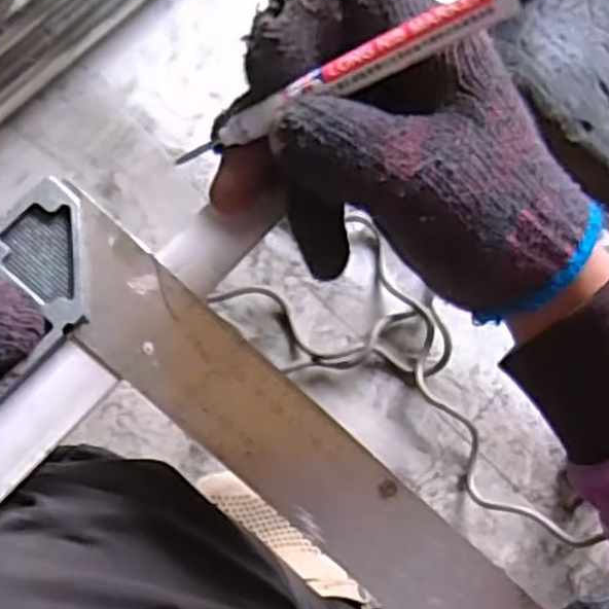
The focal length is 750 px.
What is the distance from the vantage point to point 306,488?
0.294 m

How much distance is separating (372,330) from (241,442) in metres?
0.456

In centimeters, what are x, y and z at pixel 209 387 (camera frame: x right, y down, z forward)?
(-3.6, 3.5, 30.3)

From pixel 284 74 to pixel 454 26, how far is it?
5.6 centimetres

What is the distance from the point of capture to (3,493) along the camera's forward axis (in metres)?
0.287

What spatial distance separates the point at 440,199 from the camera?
245 millimetres

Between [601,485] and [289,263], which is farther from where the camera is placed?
[289,263]

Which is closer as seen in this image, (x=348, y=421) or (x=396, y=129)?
(x=396, y=129)

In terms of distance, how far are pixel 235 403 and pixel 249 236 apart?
2.70 inches

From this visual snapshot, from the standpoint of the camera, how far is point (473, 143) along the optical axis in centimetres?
25.0

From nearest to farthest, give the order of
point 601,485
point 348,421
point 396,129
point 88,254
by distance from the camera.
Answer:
point 396,129, point 601,485, point 88,254, point 348,421

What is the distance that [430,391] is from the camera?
0.749 metres

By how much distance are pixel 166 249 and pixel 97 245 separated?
0.025 metres

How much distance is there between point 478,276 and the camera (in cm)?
26.8

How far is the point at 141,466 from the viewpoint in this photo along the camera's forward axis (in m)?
0.335

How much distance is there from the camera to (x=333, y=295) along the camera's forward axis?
77.1 cm

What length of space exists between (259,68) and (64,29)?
601 millimetres

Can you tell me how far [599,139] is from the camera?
1.258 feet

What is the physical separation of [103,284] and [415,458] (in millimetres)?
497

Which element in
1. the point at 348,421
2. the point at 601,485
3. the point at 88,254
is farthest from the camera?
the point at 348,421

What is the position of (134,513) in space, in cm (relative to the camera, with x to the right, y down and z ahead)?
(-7.0, 8.8, 31.3)

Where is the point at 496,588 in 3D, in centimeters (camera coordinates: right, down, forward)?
(8.0, 11.9, 29.1)
